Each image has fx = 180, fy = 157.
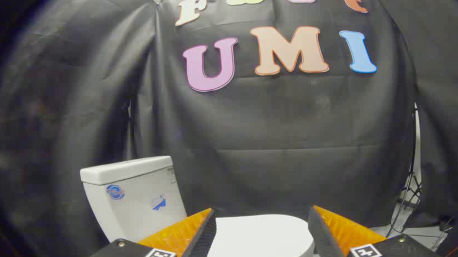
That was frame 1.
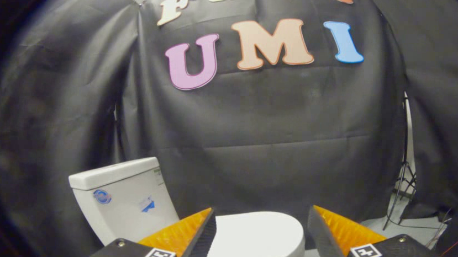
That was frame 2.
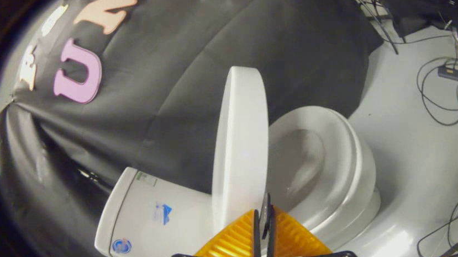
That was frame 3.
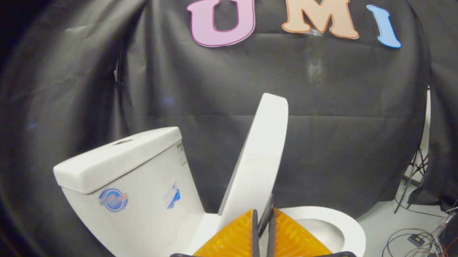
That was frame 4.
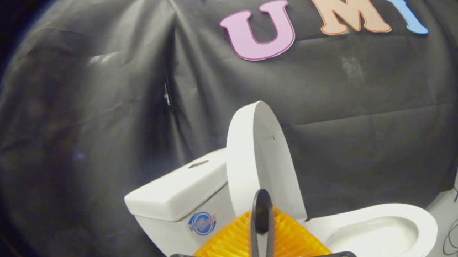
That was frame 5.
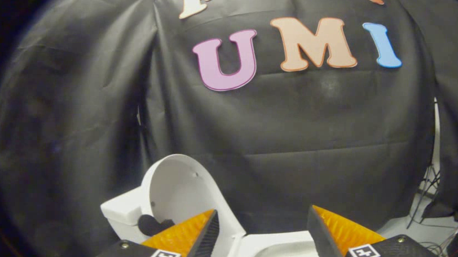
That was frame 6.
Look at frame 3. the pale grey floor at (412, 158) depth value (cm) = 33.2
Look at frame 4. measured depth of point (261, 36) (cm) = 63.4
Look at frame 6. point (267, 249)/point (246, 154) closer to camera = point (267, 249)
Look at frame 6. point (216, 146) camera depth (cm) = 82.9
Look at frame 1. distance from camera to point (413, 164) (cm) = 60.7
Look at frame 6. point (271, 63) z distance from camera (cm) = 72.4
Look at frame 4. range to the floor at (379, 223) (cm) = 59.6
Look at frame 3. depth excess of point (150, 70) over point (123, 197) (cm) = 21.0
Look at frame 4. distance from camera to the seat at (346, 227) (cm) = 33.8
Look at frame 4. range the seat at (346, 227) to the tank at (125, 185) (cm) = 52.6
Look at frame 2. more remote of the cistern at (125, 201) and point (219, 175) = point (219, 175)
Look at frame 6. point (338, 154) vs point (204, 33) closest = point (338, 154)
